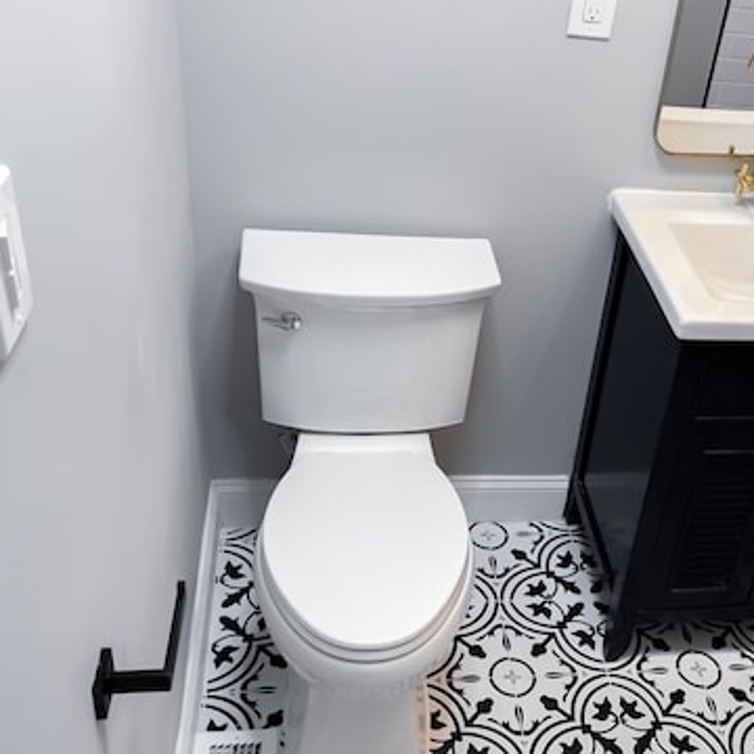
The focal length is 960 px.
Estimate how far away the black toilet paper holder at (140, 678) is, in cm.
102.0
